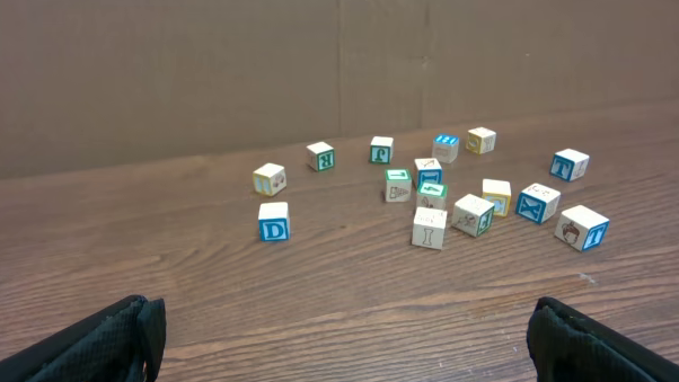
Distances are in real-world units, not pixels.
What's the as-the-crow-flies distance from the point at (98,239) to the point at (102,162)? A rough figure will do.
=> 22 centimetres
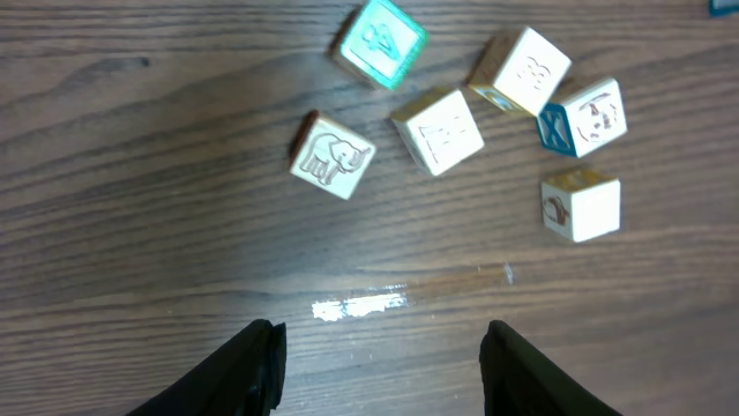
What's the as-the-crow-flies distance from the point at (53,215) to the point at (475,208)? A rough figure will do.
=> 22 centimetres
